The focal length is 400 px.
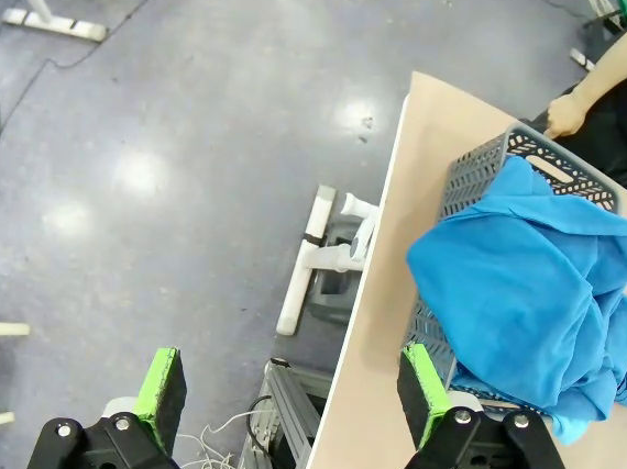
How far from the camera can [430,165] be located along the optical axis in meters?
0.480

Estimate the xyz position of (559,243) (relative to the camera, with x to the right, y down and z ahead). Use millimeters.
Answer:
(214, 7, 303)

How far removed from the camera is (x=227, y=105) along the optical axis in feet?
4.214

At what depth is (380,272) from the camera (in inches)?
18.08

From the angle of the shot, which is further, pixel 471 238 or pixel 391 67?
pixel 391 67

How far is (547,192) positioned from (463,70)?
138.7cm

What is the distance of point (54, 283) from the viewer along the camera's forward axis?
3.696 feet

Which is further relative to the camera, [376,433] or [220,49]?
[220,49]

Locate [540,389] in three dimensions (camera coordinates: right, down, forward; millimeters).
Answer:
(200, 136, 294)

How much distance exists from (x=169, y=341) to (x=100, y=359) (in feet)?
0.841

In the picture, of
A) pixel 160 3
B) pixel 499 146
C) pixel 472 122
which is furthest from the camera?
pixel 160 3

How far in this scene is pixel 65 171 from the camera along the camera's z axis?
45.45 inches

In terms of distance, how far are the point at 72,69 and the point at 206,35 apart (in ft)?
1.672

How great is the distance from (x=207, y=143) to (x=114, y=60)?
47.8cm

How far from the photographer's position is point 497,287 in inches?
12.62

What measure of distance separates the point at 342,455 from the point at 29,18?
1.722 meters

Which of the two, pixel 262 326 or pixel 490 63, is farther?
pixel 490 63

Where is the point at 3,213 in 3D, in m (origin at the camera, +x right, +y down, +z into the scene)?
(-1.079, -0.077, 1.095)

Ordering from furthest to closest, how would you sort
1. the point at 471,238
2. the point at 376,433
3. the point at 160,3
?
the point at 160,3 → the point at 376,433 → the point at 471,238

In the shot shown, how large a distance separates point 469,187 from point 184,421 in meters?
1.210

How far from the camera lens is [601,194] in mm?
428

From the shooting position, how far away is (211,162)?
4.153ft

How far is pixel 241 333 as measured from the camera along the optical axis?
1.263m
